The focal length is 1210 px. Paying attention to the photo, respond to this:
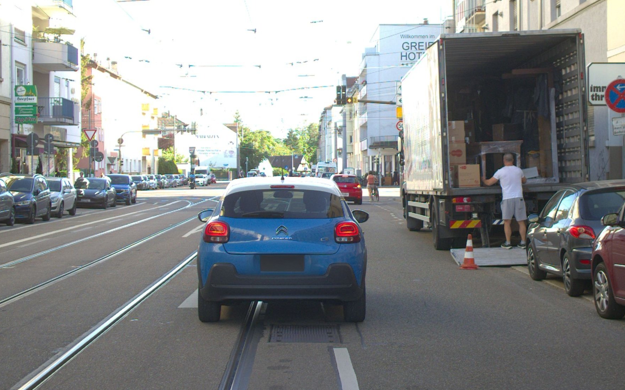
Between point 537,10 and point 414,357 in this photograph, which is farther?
point 537,10

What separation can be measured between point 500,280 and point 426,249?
6.90 metres

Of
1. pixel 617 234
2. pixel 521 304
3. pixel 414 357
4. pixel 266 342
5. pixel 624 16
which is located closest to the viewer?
pixel 414 357

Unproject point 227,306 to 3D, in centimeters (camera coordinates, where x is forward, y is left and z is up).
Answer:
(1197, 84, -110)

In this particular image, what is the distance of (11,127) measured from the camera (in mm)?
51950

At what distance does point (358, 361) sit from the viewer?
976 centimetres

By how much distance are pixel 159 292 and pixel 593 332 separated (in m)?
6.06

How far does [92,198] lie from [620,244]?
44874 millimetres

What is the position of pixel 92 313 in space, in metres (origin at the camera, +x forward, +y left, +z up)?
(13.07, 2.37, -1.27)

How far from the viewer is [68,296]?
49.1 feet

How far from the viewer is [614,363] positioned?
9.67m

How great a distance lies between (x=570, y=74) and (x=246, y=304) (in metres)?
13.1

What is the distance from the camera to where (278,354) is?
10113 millimetres

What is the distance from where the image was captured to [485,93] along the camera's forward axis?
2952cm

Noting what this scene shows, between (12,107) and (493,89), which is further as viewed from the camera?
(12,107)

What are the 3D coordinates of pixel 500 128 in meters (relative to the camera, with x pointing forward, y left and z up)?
(28.49, -4.43, 1.56)

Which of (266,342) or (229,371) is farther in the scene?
(266,342)

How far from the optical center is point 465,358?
9.88 m

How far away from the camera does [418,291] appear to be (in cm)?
1571

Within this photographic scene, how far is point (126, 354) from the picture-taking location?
1019 cm

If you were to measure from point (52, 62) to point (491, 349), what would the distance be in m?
51.5

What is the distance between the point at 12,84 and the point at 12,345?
4329cm

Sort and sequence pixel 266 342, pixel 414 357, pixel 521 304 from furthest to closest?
1. pixel 521 304
2. pixel 266 342
3. pixel 414 357
